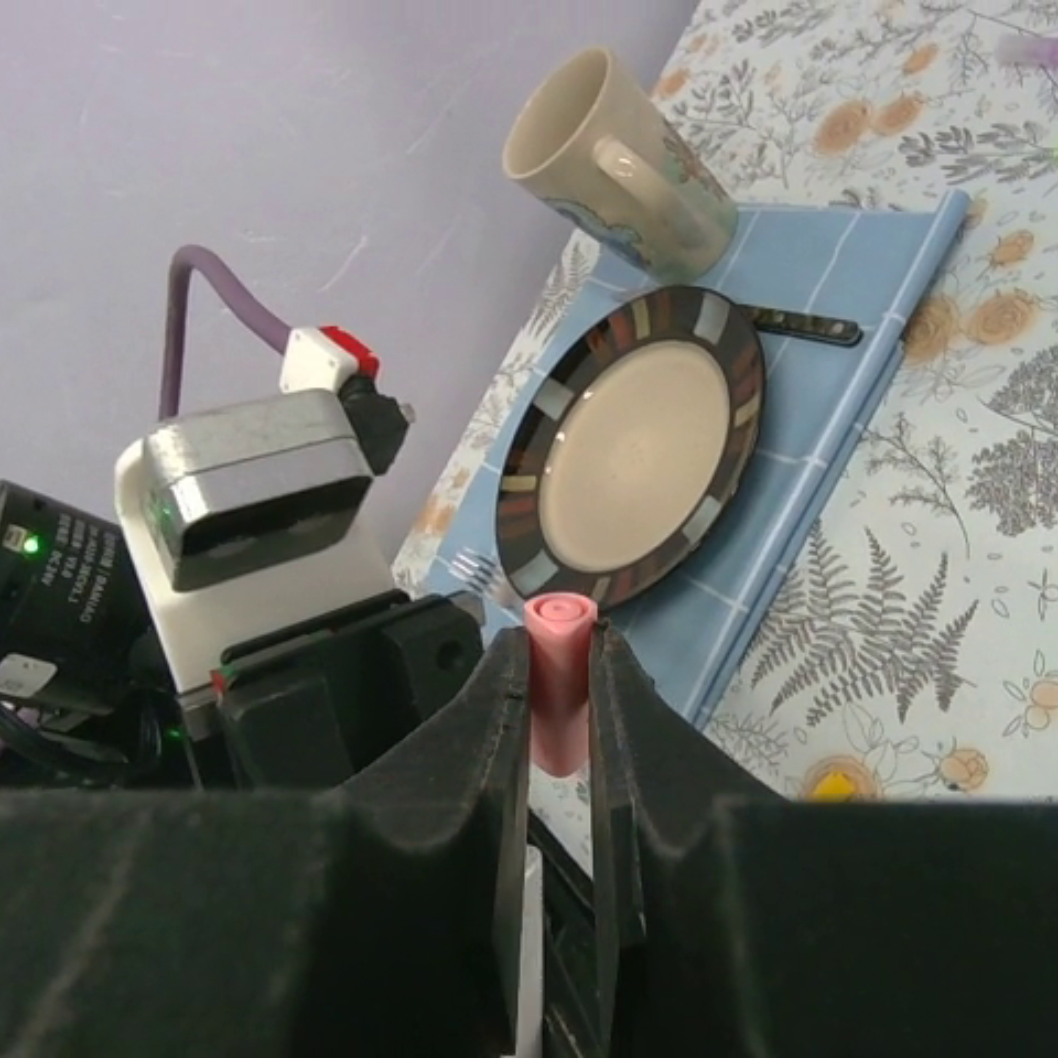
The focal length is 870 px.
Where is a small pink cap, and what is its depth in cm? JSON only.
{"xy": [558, 618], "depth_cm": 14.4}
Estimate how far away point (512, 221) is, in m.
0.744
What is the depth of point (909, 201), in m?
0.478
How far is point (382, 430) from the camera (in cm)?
19.9
